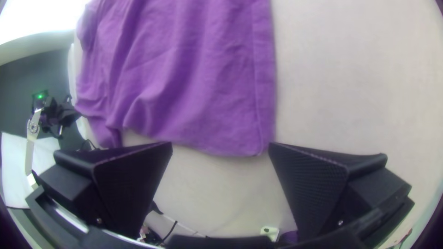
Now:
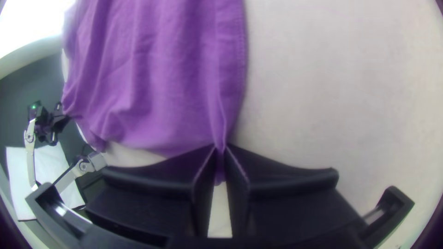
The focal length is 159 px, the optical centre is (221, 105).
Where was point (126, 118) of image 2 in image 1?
[155, 106]
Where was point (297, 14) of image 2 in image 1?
[310, 30]
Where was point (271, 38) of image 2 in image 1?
[291, 45]
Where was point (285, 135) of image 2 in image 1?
[299, 116]
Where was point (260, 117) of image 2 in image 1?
[281, 102]
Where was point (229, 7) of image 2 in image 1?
[264, 21]
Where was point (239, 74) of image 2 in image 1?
[269, 68]
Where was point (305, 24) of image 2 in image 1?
[314, 37]
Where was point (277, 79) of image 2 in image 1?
[294, 73]
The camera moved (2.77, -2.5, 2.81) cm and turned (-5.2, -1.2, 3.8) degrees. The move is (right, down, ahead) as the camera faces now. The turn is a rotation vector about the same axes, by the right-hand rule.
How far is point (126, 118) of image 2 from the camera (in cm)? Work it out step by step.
In image 1: (155, 106)
Lens distortion: too large to triangulate
Depth ≈ 14.2 cm
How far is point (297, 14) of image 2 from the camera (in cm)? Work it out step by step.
In image 1: (310, 30)
Lens distortion: too large to triangulate
Depth ≈ 6.4 cm
